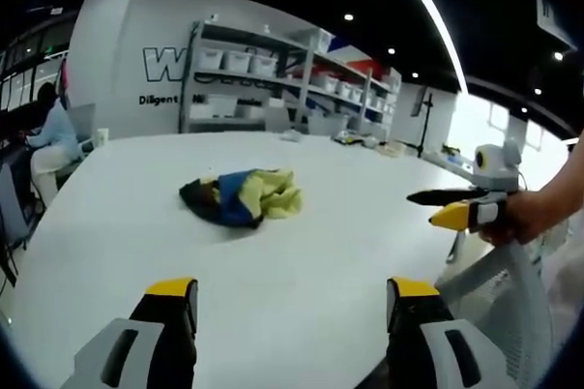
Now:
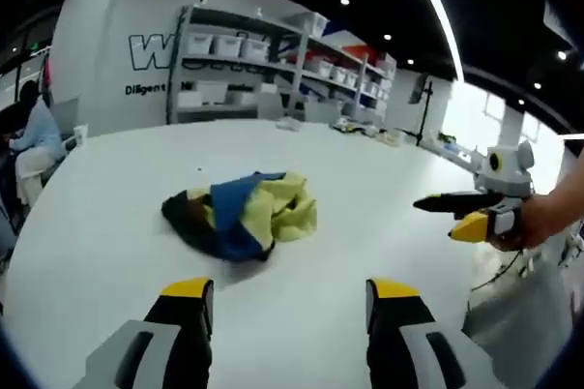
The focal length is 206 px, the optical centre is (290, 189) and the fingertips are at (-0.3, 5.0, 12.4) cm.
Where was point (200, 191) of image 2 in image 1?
[210, 178]
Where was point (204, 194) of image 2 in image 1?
[213, 180]
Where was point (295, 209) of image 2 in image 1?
[282, 194]
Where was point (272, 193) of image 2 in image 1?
[262, 179]
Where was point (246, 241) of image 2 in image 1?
[241, 210]
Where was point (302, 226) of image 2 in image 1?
[287, 209]
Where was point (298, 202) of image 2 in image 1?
[285, 190]
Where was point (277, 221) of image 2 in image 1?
[267, 202]
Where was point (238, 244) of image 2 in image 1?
[235, 211]
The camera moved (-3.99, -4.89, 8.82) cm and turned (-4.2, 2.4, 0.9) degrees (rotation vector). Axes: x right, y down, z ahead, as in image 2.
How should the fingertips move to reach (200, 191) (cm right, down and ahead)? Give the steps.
Same point in image 1: (210, 178)
Lens distortion: small
Corrected for the turn = (210, 178) rotated by (4.2, -2.4, -0.9) degrees = (199, 164)
Disparity in y = 164 − 191 = -27 px
Pixels from centre = 164 − 189 = -25 px
Depth = (focal length × move down − pixels from centre × move ahead) / disparity = (206 × (-4.89) − (-25) × 8.82) / (-27) = (-1007.34 − (-220.5)) / (-27) = -786.84 / (-27) = 29.1 cm
Right of the camera ≈ -13.6 cm
Down from the camera ≈ 0.2 cm
From the fingertips = (right, down, depth) − fingertips = (-13.6, 0.2, 29.1) − (-0.3, 5.0, 12.4) = (-13.3, -4.8, 16.7) cm
Would the fingertips close on that exact spot? no
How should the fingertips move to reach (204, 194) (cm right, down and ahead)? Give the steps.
Same point in image 1: (213, 180)
Lens distortion: small
Corrected for the turn = (213, 180) rotated by (4.2, -2.4, -0.9) degrees = (202, 166)
Disparity in y = 166 − 194 = -28 px
Pixels from centre = 166 − 189 = -23 px
Depth = (focal length × move down − pixels from centre × move ahead) / disparity = (206 × (-4.89) − (-23) × 8.82) / (-28) = (-1007.34 − (-202.86)) / (-28) = -804.48 / (-28) = 28.7 cm
Right of the camera ≈ -12.8 cm
Down from the camera ≈ 0.6 cm
From the fingertips = (right, down, depth) − fingertips = (-12.8, 0.6, 28.7) − (-0.3, 5.0, 12.4) = (-12.5, -4.4, 16.3) cm
Would the fingertips close on that exact spot? no
